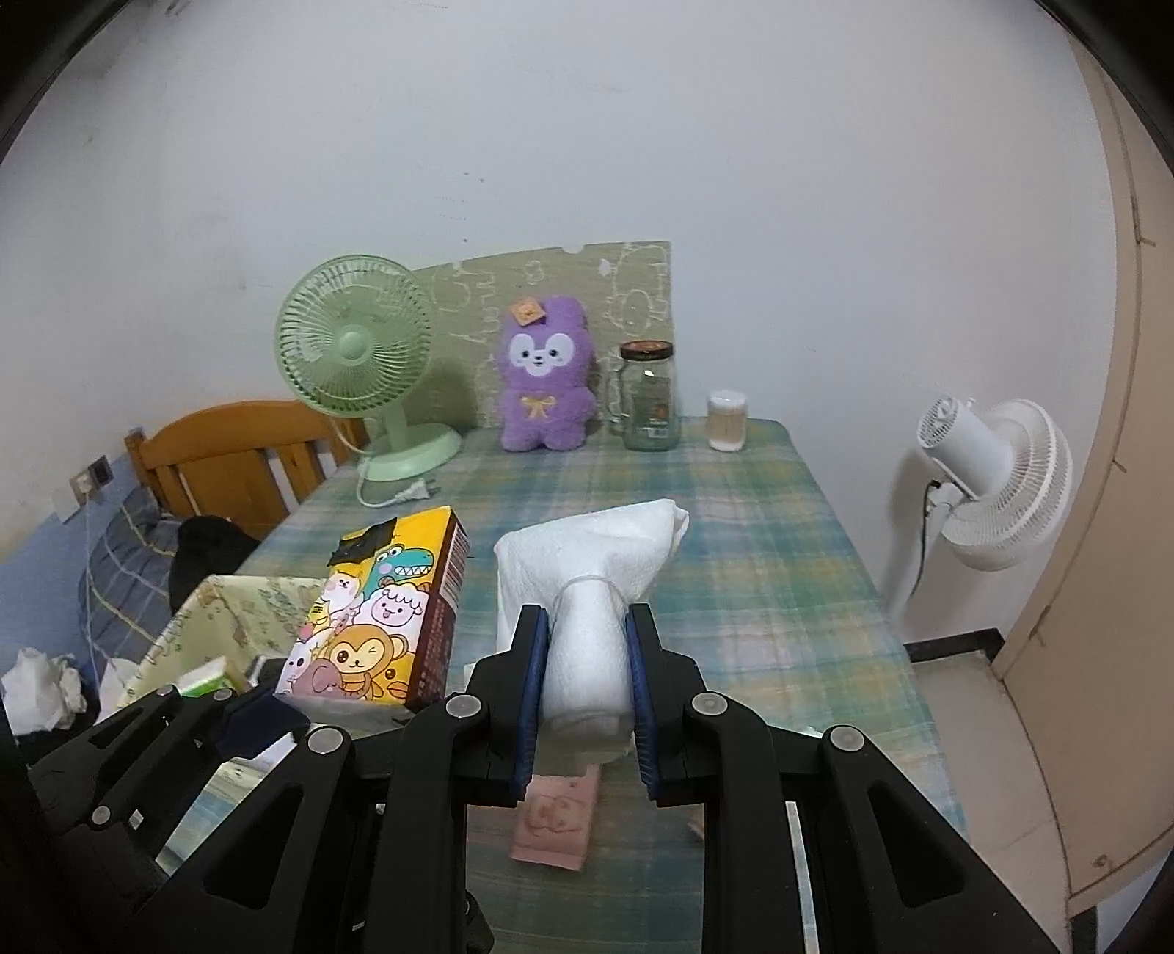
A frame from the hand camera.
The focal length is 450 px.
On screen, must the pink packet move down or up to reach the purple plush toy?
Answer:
up
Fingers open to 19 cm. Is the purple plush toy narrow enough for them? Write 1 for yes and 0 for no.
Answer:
1
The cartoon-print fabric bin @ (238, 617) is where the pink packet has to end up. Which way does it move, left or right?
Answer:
left
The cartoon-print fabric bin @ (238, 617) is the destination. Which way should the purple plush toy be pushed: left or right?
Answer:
left
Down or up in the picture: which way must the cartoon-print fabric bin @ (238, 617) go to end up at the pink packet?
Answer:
down
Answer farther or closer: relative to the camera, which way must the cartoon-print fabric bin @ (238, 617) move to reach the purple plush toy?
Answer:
farther
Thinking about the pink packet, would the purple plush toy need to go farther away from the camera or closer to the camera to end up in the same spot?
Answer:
closer
